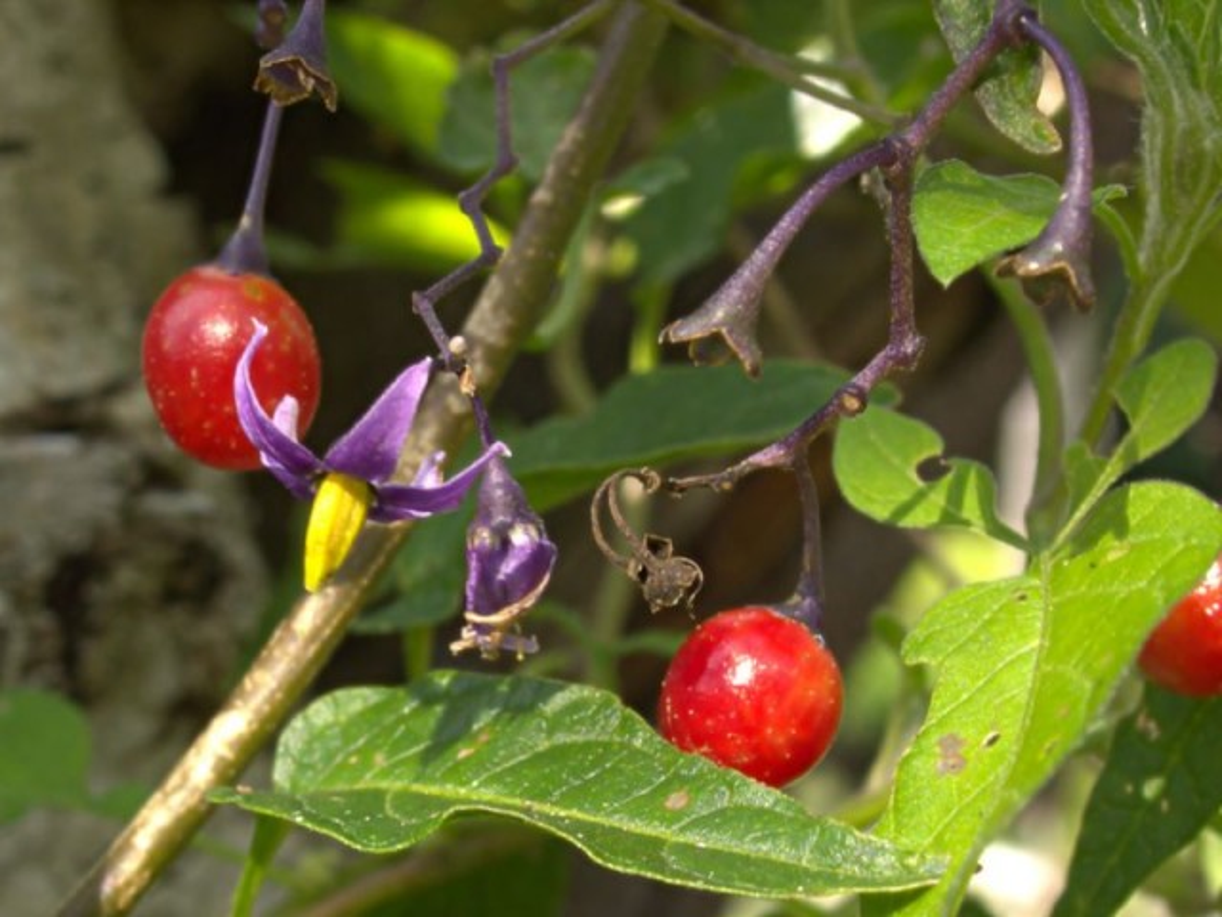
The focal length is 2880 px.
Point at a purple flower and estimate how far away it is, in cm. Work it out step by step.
Pixel: (350, 465)
Edge pixels: (239, 421), (457, 505)
Size in the image = √((457 - 239)² + (505 - 421)²) = 234 px
True size ≈ 1.2 cm
Distance from the camera = focal length · true size / size in the image = 2880 · 1.2 / 234 = 14.8 cm
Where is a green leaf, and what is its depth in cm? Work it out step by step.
Pixel: (558, 788)
Edge pixels: (283, 736), (930, 862)
Size in the image = √((930 - 283)² + (862 - 736)²) = 659 px
True size ≈ 3.3 cm
Distance from the camera = focal length · true size / size in the image = 2880 · 3.3 / 659 = 14.4 cm
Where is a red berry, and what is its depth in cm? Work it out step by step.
Pixel: (212, 356)
Edge pixels: (207, 463), (239, 274)
Size in the image = √((239 - 207)² + (463 - 274)²) = 192 px
True size ≈ 1.0 cm
Distance from the camera = focal length · true size / size in the image = 2880 · 1.0 / 192 = 15.0 cm
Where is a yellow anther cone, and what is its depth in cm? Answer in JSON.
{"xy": [333, 526], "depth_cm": 14.6}
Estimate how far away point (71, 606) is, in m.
0.207
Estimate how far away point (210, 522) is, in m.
0.218
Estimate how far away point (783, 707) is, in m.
0.143
